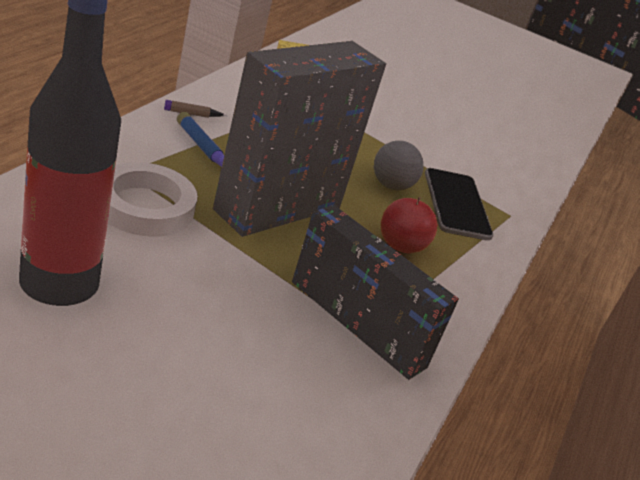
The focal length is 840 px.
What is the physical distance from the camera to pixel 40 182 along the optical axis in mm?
720

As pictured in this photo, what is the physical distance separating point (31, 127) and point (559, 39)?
3.230 m

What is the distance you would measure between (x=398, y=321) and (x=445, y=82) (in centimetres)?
77.7

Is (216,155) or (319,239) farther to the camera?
(216,155)

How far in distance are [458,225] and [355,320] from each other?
11.20 inches

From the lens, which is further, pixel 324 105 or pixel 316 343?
pixel 324 105

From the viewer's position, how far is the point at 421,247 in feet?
3.258

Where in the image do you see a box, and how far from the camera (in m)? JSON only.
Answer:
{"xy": [373, 291], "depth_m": 0.832}

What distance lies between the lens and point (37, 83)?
239.8cm

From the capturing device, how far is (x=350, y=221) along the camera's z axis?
2.832 ft

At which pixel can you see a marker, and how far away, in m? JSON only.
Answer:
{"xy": [200, 138], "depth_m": 1.082}

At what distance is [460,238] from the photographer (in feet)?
3.533

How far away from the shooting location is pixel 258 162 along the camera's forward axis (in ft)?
2.963

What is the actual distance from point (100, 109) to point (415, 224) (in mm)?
415

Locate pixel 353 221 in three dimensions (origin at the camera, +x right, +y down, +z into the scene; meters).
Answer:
(0.035, -0.019, 0.865)

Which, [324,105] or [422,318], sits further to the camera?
[324,105]

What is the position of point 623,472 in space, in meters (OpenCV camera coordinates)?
(0.370, 0.283, 1.022)

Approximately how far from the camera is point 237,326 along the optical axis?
83.5 cm

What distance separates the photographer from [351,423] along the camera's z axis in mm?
768
